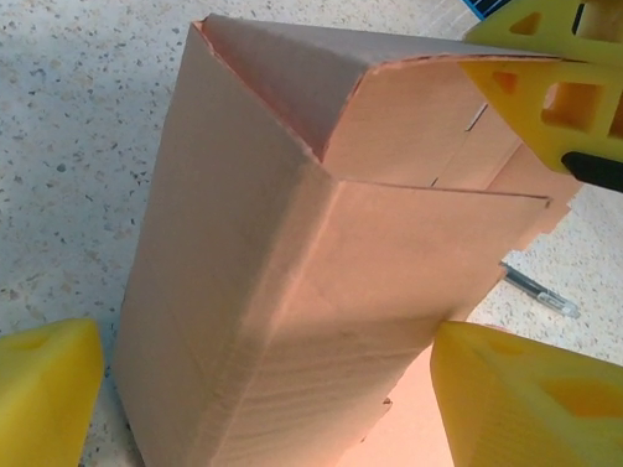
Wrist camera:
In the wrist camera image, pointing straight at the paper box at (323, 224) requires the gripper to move up.
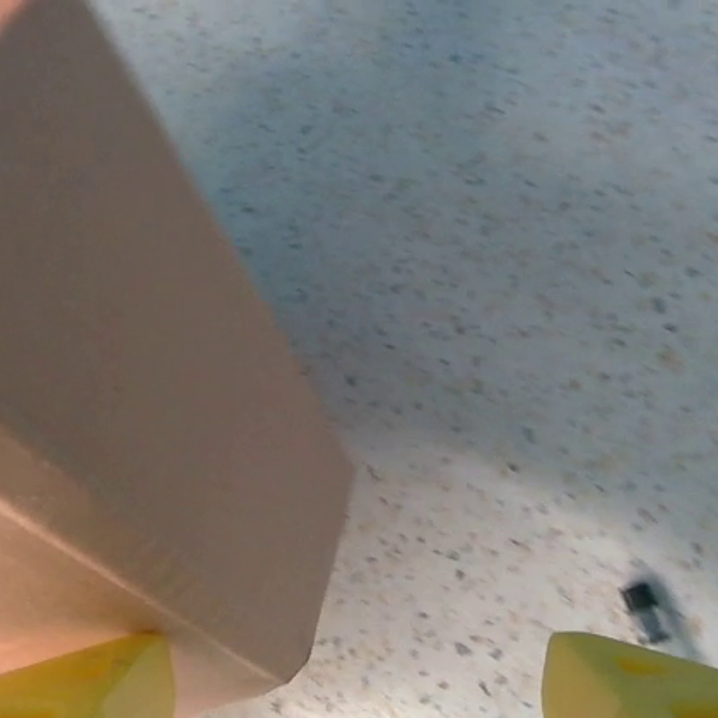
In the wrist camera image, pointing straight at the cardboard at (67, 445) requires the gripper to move up.
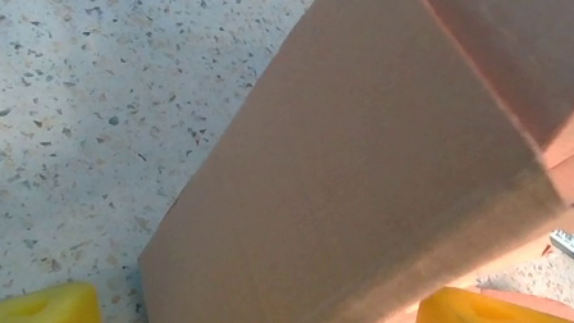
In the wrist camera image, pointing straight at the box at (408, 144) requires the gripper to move up.
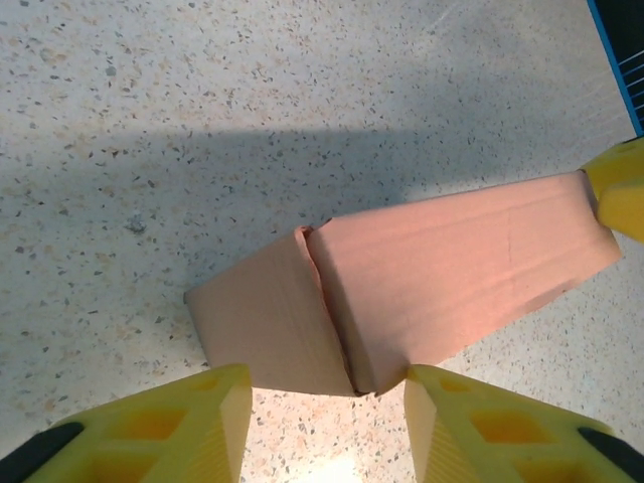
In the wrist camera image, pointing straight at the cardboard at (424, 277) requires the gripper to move up.
